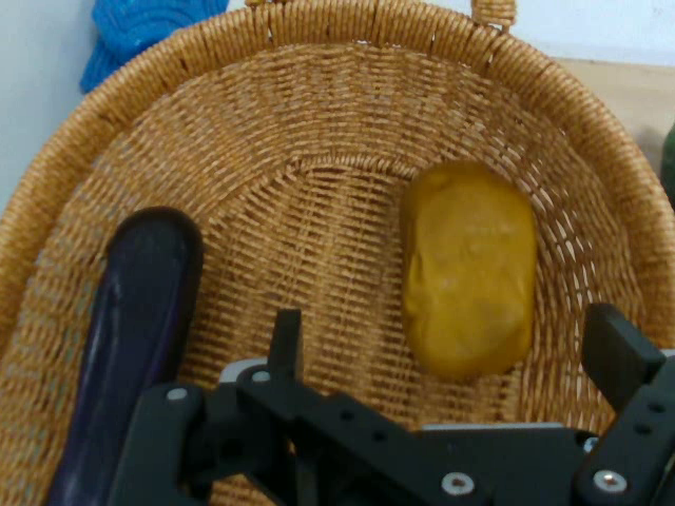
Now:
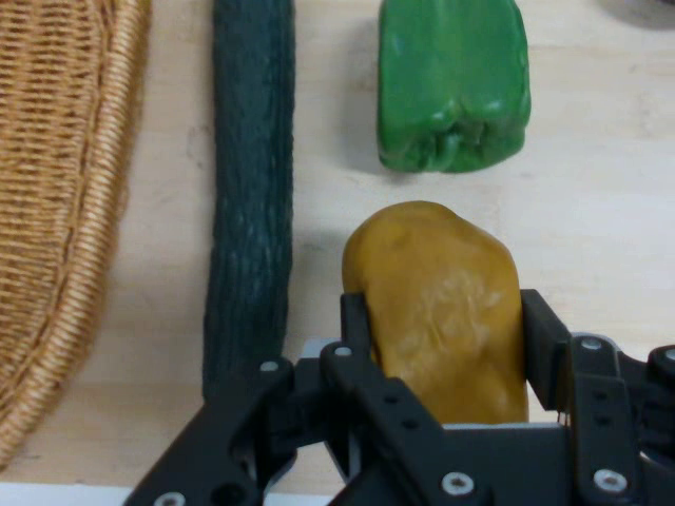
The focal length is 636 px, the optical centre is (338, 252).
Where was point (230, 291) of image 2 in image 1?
out of view
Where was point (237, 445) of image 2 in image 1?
on the gripper
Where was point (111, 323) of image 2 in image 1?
out of view
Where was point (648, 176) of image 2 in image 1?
out of view
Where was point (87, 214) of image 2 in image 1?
out of view
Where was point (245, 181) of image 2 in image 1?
out of view
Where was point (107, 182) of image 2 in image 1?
out of view
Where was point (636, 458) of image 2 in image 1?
on the gripper
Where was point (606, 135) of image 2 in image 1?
out of view
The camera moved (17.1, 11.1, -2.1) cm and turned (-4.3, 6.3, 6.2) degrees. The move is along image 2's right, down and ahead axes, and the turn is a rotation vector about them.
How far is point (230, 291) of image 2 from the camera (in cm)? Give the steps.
In image 1: out of view, so can't triangulate
Depth: about 26.7 cm
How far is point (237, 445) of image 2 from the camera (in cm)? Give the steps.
In image 1: it moves with the camera, so can't triangulate
Depth: about 11.7 cm
